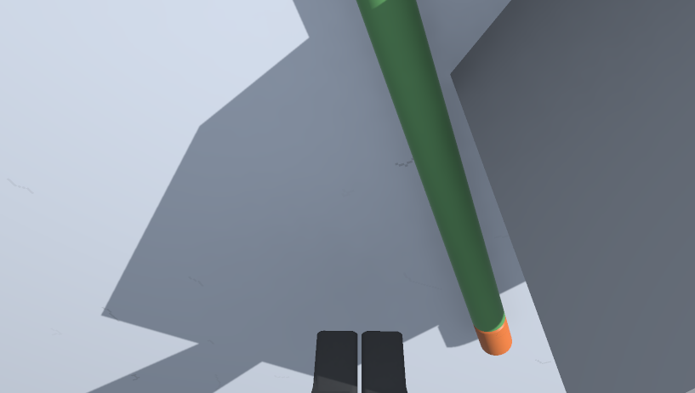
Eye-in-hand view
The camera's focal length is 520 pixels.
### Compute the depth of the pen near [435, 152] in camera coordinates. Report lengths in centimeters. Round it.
9

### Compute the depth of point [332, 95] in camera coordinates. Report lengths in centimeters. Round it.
9

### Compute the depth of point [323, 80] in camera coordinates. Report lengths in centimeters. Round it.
9

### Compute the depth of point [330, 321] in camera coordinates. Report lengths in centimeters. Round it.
14

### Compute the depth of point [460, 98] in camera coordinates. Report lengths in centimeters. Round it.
8

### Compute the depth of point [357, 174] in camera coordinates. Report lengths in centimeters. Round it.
10

